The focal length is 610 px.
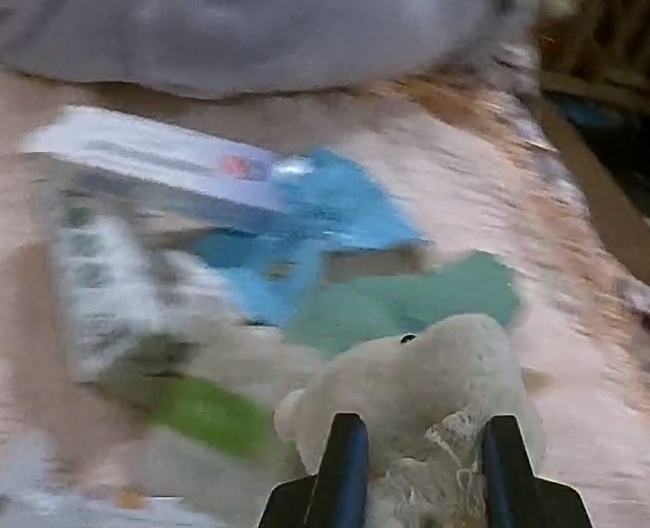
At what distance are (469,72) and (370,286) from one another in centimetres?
24.4

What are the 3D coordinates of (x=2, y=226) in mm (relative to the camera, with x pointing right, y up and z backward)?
(-181, 22, -308)

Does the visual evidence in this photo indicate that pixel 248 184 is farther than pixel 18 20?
No

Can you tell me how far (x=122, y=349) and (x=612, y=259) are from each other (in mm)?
283

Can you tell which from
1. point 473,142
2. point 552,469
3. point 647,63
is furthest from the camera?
point 647,63

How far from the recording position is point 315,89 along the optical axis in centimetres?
39.9

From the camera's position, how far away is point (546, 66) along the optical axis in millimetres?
1070

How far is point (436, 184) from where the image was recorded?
364mm

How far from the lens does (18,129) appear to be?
1.153 ft

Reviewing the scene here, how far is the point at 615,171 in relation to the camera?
4.209ft

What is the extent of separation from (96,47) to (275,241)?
0.595ft

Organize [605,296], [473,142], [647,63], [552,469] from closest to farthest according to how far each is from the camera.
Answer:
[552,469], [605,296], [473,142], [647,63]

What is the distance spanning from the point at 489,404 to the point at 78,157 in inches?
7.98

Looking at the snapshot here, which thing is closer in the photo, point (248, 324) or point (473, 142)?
point (248, 324)

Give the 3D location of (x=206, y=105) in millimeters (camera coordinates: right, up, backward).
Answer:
(-80, 104, -392)

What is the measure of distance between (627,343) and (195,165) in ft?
0.801

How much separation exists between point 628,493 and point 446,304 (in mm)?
122

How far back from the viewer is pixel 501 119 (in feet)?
1.316

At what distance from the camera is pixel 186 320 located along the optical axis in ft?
0.781

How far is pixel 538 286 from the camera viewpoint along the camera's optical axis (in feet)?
1.077

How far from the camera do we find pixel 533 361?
11.31 inches

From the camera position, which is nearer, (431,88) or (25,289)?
(25,289)

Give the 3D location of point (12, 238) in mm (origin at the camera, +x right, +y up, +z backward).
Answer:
(-172, 15, -305)
